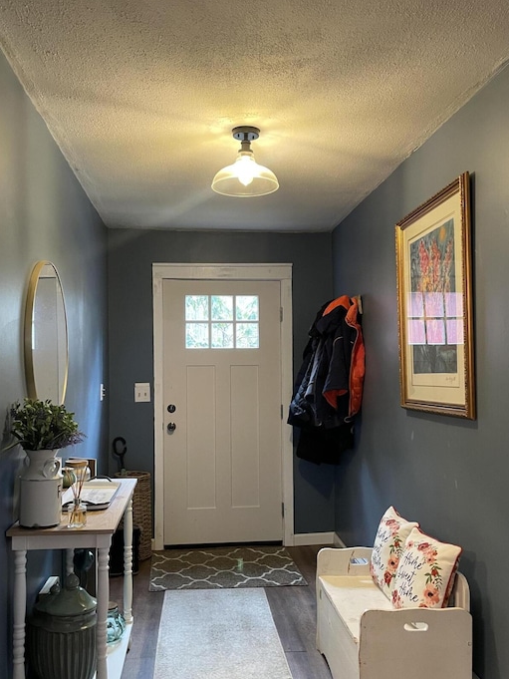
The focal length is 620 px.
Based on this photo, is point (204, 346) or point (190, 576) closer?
point (190, 576)

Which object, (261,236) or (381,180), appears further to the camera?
(261,236)

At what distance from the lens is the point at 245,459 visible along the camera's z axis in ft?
14.4

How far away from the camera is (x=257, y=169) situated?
2.64 meters

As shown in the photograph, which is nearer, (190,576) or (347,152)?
(347,152)

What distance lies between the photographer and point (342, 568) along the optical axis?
2.77 meters

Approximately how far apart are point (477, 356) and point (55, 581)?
188cm

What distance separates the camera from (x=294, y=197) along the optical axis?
11.9 feet

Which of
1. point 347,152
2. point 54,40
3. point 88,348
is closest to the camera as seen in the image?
point 54,40

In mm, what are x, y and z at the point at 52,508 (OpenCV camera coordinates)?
(-653, 543, 1950)

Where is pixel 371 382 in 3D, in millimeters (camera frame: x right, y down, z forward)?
(666, 247, 3524)

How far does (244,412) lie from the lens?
174 inches

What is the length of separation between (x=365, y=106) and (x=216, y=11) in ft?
2.72

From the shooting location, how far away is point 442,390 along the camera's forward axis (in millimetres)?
2489

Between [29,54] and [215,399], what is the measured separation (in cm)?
277

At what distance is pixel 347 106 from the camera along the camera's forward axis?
7.87 feet

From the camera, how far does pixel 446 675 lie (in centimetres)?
206

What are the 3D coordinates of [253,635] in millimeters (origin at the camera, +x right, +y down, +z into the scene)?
(-5, 1422, 2889)

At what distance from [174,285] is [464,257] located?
249 centimetres

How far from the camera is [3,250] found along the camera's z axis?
1.89 m

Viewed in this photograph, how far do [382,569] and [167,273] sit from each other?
2.58 metres

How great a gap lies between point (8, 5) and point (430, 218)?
67.8 inches

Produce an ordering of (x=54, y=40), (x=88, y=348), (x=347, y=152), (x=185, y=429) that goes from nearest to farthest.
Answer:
(x=54, y=40)
(x=347, y=152)
(x=88, y=348)
(x=185, y=429)
